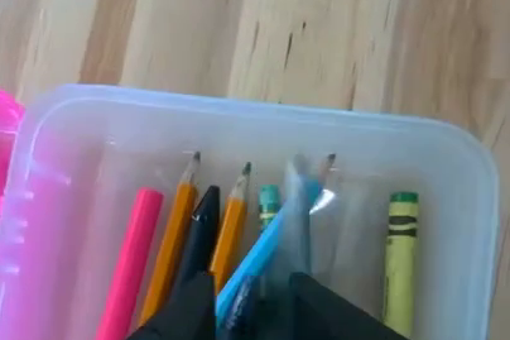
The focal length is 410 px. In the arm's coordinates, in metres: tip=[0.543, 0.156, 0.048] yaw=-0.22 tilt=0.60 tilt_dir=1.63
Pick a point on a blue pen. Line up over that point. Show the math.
Blue pen: at (264, 249)
Spot straight below the gripper: (263, 298)
Gap right in the image ≈ 0.001 m
Gap up in the image ≈ 0.016 m
Image right, in the arm's axes = (cos(yaw), sin(yaw)) = (cos(-0.22), sin(-0.22)) = (0.976, -0.218)
Image up, in the arm's axes = (-sin(yaw), cos(yaw)) = (0.218, 0.976)
Move = gap right × image right + gap up × image up = 0.001 × (0.976, -0.218) + 0.016 × (0.218, 0.976) = (0.004, 0.015) m
Target = tip + move = (0.543, 0.156) + (0.004, 0.015) = (0.547, 0.171) m
Length of the move = √(0.004² + 0.015²) = 0.016 m
Lined up already (within 0.02 m)? 0.016 < 0.02, so yes
